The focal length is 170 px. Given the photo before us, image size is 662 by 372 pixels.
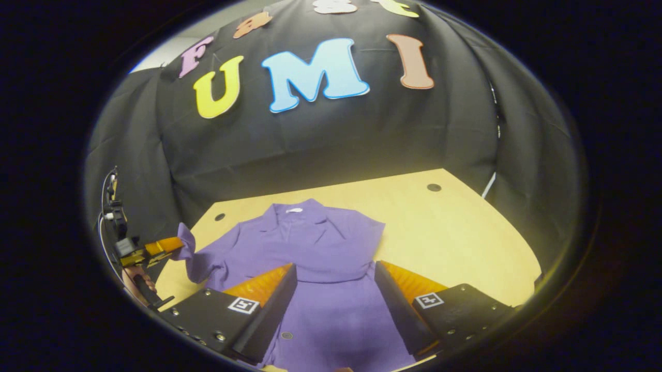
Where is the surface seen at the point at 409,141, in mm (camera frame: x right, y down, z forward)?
(296, -212, 560)

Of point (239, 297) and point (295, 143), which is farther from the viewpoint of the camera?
point (295, 143)

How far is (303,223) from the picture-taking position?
0.470m

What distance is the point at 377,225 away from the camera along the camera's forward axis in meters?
0.355

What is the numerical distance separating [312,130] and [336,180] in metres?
0.238

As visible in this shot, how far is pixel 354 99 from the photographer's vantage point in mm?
479

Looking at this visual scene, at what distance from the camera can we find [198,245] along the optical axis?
422 mm

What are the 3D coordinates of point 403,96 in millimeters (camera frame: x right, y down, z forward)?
(251, -376, 459)

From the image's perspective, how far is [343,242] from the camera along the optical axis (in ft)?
1.206

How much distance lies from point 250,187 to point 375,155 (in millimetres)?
558

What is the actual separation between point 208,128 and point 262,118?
0.942 feet

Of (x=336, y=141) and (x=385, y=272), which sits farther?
(x=336, y=141)

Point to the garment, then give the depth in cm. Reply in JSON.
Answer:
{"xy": [316, 258], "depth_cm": 32.4}

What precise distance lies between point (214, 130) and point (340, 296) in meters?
0.790

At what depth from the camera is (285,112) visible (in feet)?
1.679

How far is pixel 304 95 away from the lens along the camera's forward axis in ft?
1.556

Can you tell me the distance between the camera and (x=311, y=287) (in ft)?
0.917

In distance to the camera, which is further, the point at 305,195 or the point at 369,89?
the point at 305,195
